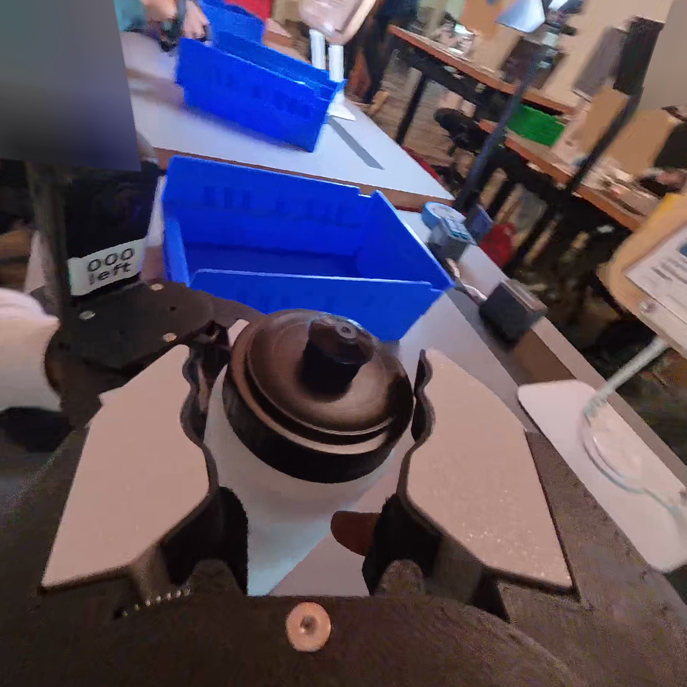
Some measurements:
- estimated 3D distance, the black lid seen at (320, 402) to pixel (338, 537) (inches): 3
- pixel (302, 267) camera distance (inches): 21
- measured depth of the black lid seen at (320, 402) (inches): 4
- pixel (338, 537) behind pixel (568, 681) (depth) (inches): 4
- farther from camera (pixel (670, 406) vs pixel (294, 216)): pixel (670, 406)
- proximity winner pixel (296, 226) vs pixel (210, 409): pixel (210, 409)
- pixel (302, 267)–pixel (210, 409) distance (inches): 17
